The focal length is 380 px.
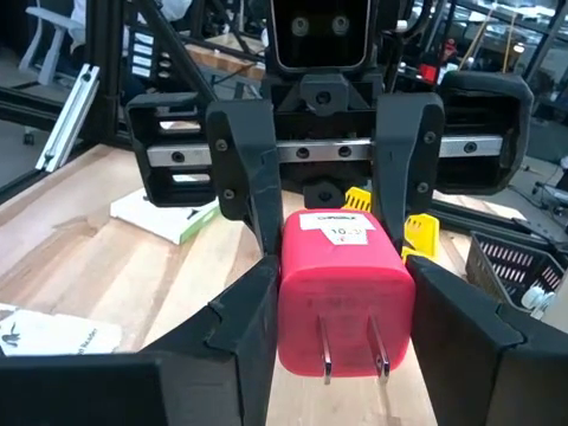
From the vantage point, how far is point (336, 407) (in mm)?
275

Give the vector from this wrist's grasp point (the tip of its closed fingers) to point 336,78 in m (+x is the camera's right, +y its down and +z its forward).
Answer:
(0.004, -0.077, 0.058)

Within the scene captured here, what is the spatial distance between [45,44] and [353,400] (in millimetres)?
2316

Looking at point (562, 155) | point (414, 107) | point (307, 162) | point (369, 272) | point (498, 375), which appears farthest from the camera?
point (562, 155)

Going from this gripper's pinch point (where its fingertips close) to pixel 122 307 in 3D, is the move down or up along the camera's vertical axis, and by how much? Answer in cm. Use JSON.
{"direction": "down", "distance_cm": 5.6}

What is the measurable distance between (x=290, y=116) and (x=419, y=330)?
0.112m

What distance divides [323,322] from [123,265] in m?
0.305

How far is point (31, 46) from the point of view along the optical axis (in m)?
2.007

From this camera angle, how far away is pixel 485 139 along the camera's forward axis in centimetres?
17.3

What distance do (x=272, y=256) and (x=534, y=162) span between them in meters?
5.078

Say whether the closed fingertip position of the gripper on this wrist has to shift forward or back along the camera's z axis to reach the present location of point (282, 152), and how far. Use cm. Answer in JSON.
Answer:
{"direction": "forward", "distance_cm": 6.2}

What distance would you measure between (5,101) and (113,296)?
432 mm

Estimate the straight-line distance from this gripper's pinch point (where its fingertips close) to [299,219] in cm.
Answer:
2.3

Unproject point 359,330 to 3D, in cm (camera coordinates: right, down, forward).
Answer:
(1.8, 2.8, 9.2)

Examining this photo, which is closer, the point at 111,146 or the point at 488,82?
the point at 488,82

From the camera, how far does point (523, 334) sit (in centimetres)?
6.0

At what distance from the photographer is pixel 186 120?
0.612 ft

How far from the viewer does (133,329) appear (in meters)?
0.296

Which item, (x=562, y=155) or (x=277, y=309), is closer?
(x=277, y=309)

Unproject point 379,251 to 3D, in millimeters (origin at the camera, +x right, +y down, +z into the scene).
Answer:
(24, 10, 94)

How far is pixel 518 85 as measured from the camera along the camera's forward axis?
0.165 meters

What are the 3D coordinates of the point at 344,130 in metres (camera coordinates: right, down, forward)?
(0.028, -0.037, 0.173)

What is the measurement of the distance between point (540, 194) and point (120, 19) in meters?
4.100

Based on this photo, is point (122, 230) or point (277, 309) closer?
point (277, 309)

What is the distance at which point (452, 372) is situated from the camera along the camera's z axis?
0.074 m

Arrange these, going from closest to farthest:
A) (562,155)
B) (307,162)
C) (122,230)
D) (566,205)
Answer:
(307,162) → (122,230) → (566,205) → (562,155)

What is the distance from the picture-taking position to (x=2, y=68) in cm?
265.8
